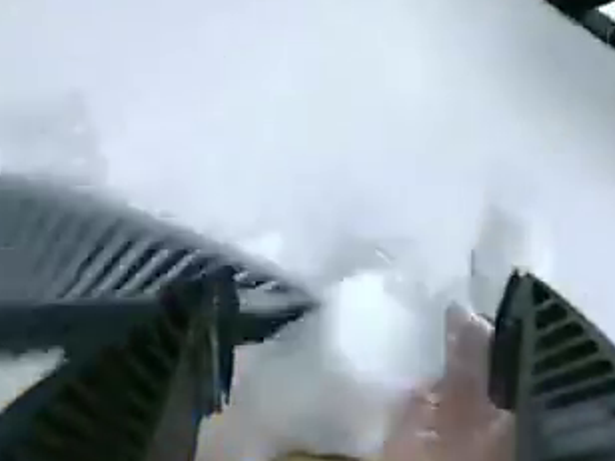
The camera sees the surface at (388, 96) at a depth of 48.3 cm.
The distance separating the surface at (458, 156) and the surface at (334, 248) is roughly 9.2 cm.
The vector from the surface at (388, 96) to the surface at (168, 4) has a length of 13.8 cm.
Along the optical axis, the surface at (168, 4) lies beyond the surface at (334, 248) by 9.5 cm.
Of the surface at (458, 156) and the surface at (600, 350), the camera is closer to the surface at (600, 350).
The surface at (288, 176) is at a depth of 43.6 cm.
